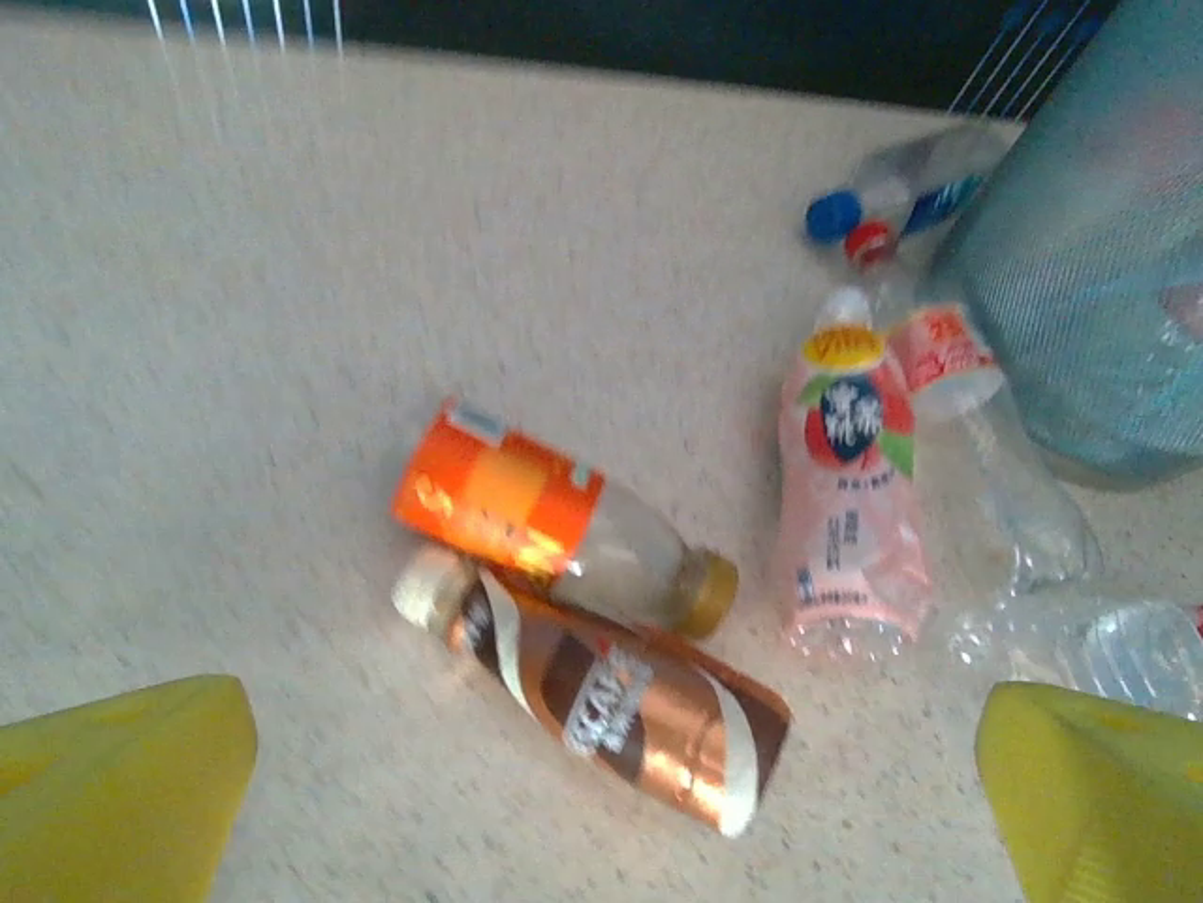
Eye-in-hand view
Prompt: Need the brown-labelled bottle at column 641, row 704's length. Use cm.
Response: 16.1 centimetres

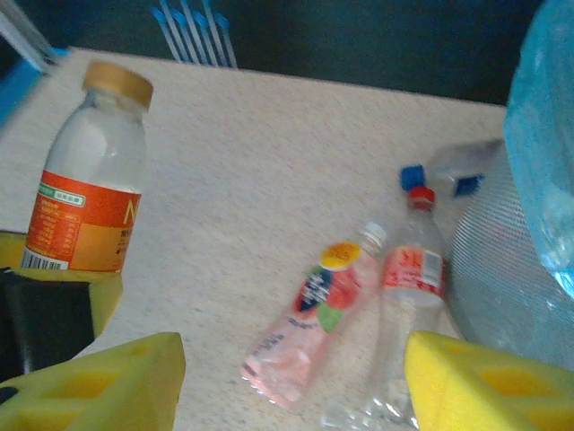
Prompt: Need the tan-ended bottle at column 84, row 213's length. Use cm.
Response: 12.4 centimetres

